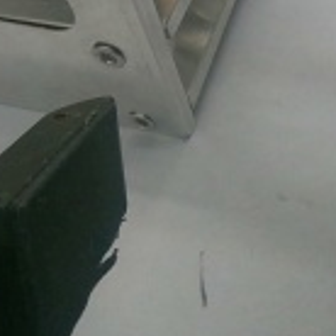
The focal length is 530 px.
Q: Not the pixel distance, the real one: how far is the surface at (x=295, y=252) from the surface at (x=35, y=252)? Round it. Tell me briefly.
A: Estimated: 3 in.
Q: Is the surface at (x=200, y=283) in front of the surface at (x=35, y=252), as seen from the camera?
A: no
Q: Work out how far the surface at (x=295, y=252) is from the camera's viewpoint. Round it. Tell me briefly.
A: Looks like 6 in.
Q: Along the viewing direction, how far away is the surface at (x=317, y=215)? Round it. Tell me briefly.
A: 6 in, roughly.
Q: So how far away from us is the surface at (x=305, y=310) in this picture? Round it. Tell me briefly.
A: Around 5 in.
